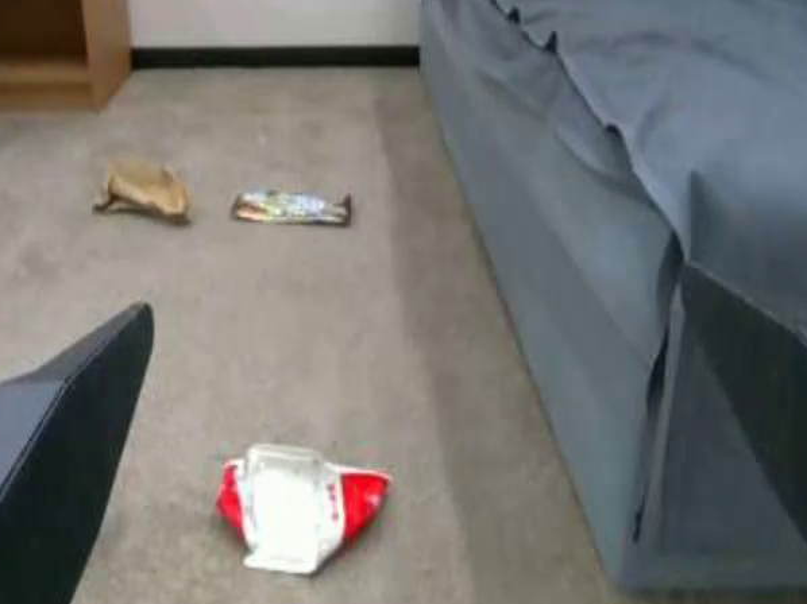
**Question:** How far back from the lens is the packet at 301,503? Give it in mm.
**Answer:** about 607 millimeters

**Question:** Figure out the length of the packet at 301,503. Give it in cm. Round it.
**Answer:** about 14 centimeters

